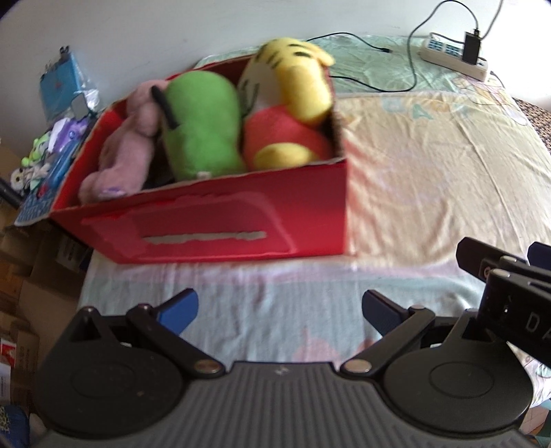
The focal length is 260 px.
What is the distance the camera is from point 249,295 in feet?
0.822

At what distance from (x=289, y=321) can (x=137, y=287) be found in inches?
7.67

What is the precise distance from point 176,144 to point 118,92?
2.624 ft

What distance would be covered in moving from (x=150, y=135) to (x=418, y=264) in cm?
27.9

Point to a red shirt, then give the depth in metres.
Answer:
[278, 130], 0.184 metres

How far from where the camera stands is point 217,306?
25.0cm

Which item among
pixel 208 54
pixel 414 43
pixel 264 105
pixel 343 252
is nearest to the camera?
pixel 264 105

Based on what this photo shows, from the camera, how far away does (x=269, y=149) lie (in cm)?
15.7

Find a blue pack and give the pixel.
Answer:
[60,86]

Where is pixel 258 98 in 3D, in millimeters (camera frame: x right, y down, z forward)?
(-22, -109, 191)

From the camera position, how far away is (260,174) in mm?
148

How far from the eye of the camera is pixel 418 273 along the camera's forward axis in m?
0.229

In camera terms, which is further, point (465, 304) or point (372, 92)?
point (372, 92)

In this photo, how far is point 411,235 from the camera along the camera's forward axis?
0.817 feet

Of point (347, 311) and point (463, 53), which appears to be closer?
point (347, 311)

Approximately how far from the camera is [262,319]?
0.237 m

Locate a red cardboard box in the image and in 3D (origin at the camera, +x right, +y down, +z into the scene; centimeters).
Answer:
[220,221], at (-5.0, -0.7, 19.4)

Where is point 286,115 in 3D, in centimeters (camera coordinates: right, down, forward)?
(0.0, -8.7, 18.2)

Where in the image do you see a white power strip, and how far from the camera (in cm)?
(454, 57), 36.3 cm

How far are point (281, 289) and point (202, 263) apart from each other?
9.6cm

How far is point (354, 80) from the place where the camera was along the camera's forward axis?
37.8 centimetres
